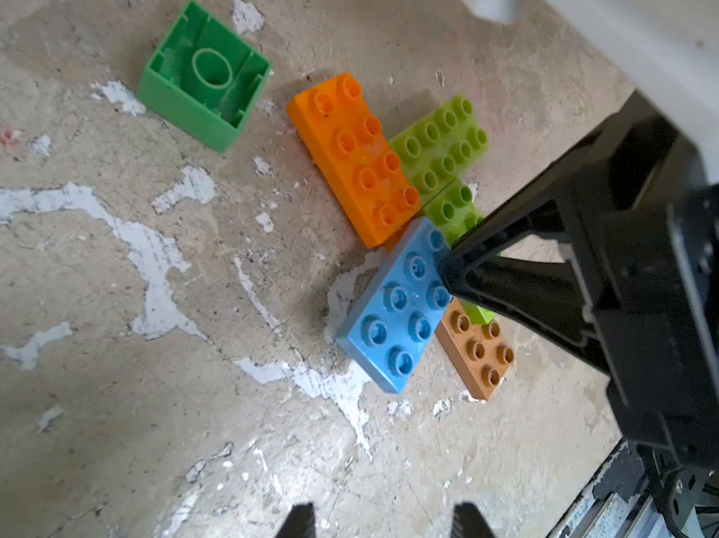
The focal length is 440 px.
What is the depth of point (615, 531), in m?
0.29
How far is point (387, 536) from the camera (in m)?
0.19
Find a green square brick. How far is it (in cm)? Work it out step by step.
Pixel: (205, 73)
Opposite edges: (175, 125), (236, 35)
Size in pixels = √((236 − 175)² + (125 − 35)²) = 109 px
True size ≈ 3.6 cm
Distance from the camera = focal length × true size ÷ size in pixels = 440 × 3.6 ÷ 109 = 14.5 cm
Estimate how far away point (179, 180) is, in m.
0.16
